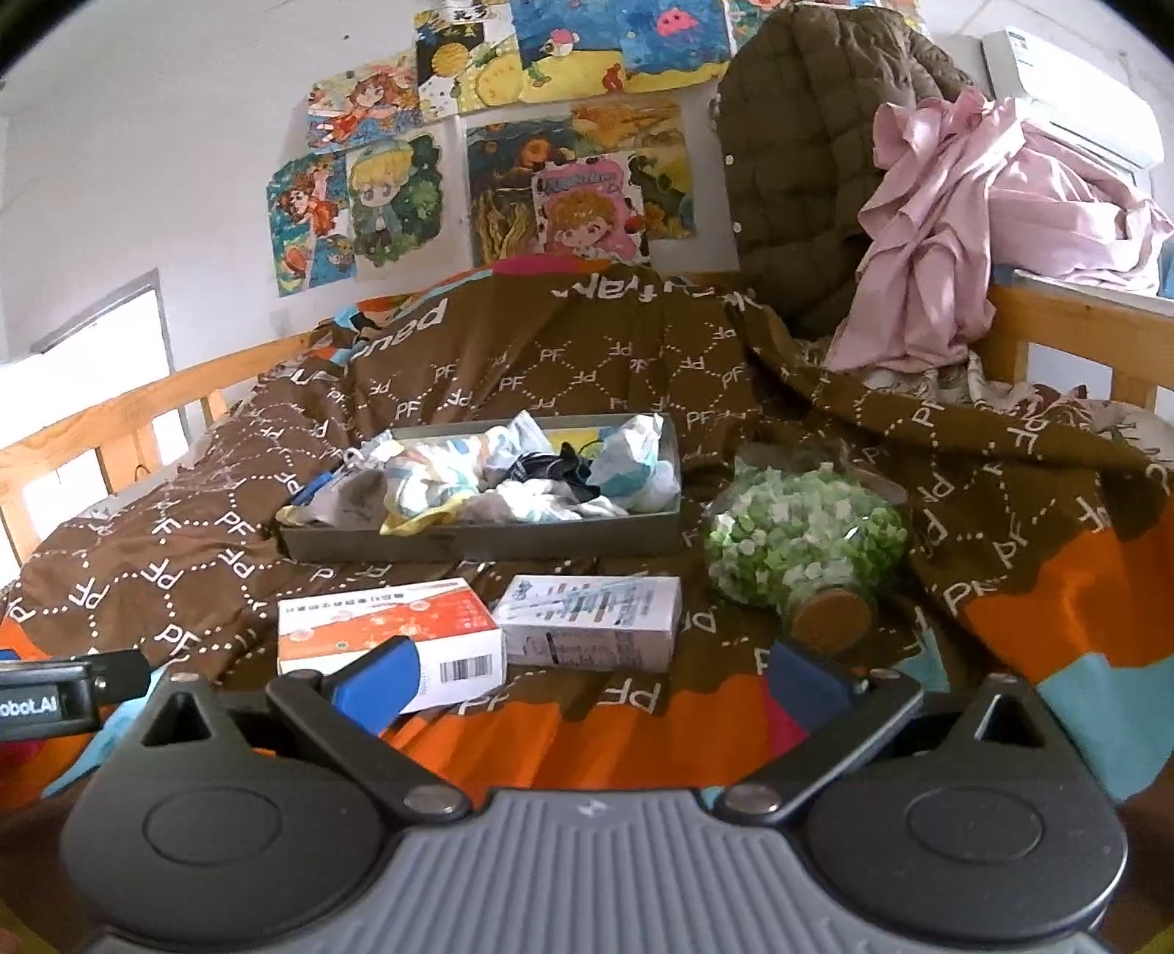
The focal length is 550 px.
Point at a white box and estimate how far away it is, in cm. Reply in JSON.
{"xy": [595, 621], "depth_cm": 31.5}
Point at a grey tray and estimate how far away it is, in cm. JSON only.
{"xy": [478, 540], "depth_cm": 41.5}
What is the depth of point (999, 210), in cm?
40.8
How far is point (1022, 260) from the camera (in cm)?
41.4
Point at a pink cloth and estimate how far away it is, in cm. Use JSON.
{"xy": [976, 243], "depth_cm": 42.1}
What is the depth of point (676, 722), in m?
0.26
